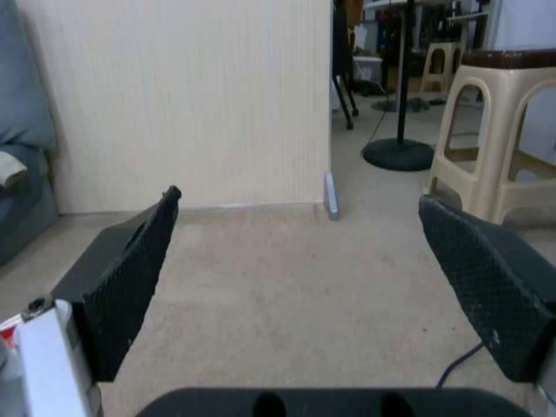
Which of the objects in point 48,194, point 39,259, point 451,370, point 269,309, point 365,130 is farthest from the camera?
point 365,130

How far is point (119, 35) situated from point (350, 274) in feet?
3.38

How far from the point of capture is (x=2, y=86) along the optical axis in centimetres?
95.4

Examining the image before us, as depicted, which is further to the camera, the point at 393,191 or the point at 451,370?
the point at 393,191

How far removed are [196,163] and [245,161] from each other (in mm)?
204

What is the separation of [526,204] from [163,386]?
1.12 metres

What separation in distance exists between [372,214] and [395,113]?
1684 mm

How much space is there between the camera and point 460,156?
1183 mm

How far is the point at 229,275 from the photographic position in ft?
2.84

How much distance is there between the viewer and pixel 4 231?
36.83 inches

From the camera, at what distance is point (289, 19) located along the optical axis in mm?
1012

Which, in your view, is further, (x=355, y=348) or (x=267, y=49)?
(x=267, y=49)

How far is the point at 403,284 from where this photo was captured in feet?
2.60

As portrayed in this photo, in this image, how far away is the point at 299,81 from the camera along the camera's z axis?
107.3cm

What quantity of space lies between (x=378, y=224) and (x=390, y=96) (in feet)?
8.08

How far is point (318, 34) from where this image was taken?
102.7 centimetres

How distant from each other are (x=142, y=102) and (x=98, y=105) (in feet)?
0.57

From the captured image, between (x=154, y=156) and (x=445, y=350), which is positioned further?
(x=154, y=156)

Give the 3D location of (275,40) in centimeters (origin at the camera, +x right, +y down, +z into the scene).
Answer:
(-1.2, -45.9, 103.2)

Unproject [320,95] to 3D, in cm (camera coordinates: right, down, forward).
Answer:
(16.0, -32.3, 108.7)

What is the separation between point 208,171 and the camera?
1.17 meters

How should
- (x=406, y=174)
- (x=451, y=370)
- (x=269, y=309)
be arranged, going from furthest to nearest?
(x=406, y=174), (x=269, y=309), (x=451, y=370)

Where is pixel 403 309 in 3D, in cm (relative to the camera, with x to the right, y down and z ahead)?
(31.8, 19.8, 71.7)
